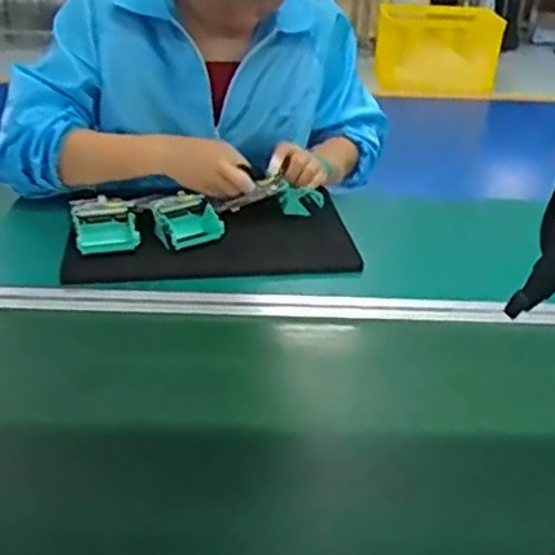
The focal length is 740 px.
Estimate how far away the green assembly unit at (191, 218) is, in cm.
88.4
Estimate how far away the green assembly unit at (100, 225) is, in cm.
86.7
